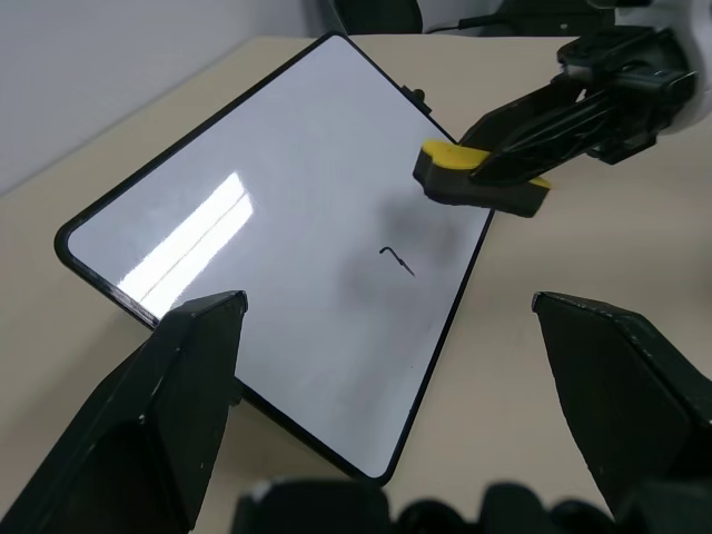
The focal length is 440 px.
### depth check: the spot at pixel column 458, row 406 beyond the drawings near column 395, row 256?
No.

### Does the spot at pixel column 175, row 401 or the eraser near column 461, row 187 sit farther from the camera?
The eraser near column 461, row 187 is more distant.

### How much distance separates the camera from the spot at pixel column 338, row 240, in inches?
It's about 11.2 inches away.

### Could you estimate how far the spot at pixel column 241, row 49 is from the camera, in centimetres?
It's roughly 75.7 centimetres from the lens.

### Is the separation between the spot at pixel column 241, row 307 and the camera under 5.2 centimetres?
No.

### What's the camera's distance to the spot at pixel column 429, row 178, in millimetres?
The spot at pixel column 429, row 178 sits about 210 millimetres away.

